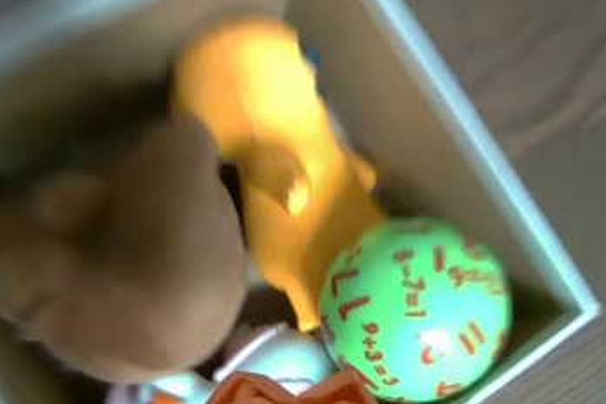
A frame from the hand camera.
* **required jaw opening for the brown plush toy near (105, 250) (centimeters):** 9.2
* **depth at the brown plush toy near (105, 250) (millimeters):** 203
